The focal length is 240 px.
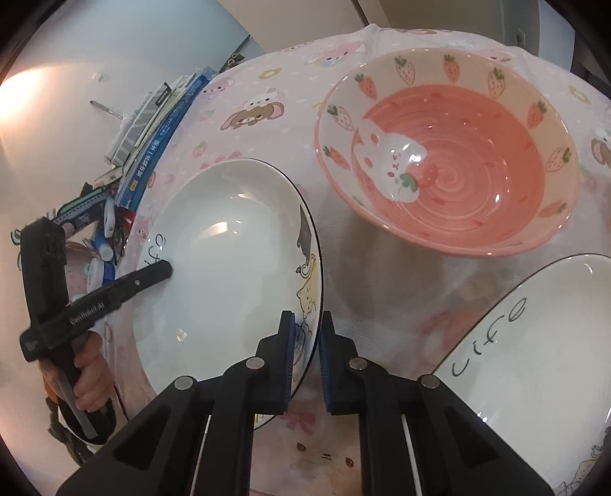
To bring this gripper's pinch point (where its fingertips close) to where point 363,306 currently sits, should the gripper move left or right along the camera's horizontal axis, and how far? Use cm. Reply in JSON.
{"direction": "right", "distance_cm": 3.1}

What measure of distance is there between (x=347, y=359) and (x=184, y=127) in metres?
0.396

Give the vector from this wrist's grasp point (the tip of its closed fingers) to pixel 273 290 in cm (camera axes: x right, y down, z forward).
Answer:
(-2.1, -1.6, 1.7)

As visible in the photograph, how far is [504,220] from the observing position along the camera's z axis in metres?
0.083

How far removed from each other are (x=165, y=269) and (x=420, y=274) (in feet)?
0.672

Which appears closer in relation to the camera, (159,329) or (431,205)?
(431,205)

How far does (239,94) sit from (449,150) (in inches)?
11.11

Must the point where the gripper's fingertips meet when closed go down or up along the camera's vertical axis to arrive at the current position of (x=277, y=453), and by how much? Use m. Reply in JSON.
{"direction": "down", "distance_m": 0.098}

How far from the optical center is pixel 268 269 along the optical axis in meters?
0.152

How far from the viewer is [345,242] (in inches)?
5.40

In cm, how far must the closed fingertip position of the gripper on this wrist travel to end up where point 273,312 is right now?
2.5

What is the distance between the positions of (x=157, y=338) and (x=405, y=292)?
0.204 meters

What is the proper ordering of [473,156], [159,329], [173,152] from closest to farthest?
1. [473,156]
2. [159,329]
3. [173,152]

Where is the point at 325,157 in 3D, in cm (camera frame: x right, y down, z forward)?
(0.8, -4.0, 8.9)

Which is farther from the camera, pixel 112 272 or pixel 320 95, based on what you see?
pixel 112 272

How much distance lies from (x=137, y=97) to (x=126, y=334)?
2.359 metres

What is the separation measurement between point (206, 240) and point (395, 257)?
14.7cm

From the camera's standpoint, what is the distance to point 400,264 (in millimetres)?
120

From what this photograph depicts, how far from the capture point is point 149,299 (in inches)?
7.21

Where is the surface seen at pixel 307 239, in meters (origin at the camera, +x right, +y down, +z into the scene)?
(0.001, -0.010, 0.125)

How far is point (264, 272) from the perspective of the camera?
15.4 centimetres

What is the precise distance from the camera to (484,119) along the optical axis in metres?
0.087

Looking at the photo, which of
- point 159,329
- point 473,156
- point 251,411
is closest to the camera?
point 251,411

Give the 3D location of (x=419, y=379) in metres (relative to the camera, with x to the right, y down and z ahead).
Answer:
(0.040, 0.043, 0.067)

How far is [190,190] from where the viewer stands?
177mm

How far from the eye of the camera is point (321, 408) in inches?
4.61
